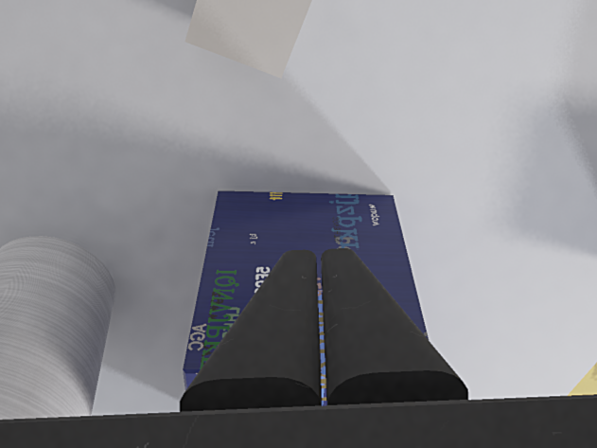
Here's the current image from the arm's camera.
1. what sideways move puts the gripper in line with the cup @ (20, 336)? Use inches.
Left 3.9 inches
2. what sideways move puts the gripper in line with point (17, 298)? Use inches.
Left 4.2 inches
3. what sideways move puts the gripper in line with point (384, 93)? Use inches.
Right 1.0 inches
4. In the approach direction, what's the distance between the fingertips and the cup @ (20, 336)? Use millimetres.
Approximately 51 millimetres
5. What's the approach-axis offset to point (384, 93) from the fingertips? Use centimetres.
Approximately 11.1 centimetres
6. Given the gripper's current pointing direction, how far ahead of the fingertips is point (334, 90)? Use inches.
Approximately 4.4 inches
